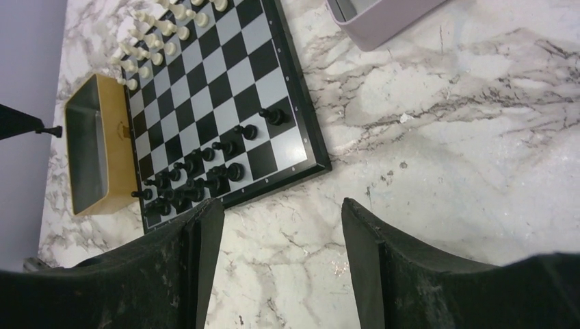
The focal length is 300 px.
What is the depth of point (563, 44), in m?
0.184
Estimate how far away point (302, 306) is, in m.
0.274
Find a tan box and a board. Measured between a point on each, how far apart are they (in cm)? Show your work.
Tan box: at (101, 201), depth ≈ 39.8 cm
Board: at (230, 75), depth ≈ 32.0 cm
Difference in the image plane ≈ 24.0 cm
Depth difference = 39.8 - 32.0 = 7.8 cm
Total distance = √(difference in the image plane² + depth difference²) = √(24.0² + 7.8²) = 25.2 cm
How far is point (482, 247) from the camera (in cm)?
20.1
